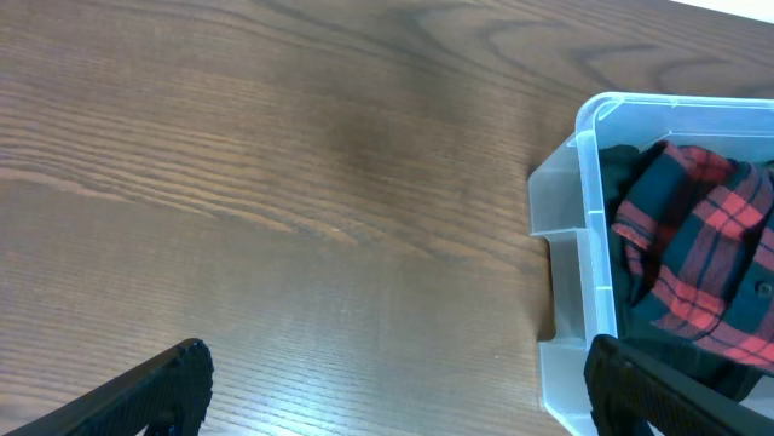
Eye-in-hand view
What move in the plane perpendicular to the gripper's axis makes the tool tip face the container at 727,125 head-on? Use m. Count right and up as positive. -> 0.26, 0.00
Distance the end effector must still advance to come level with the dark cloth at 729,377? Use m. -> 0.17
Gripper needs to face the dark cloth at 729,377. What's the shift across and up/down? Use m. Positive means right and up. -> 0.29, -0.19
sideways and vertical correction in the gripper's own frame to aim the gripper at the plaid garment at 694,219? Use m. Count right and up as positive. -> 0.23, -0.06
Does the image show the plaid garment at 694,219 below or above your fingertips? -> above
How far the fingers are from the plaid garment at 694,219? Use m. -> 0.31
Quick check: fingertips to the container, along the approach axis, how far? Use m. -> 0.23
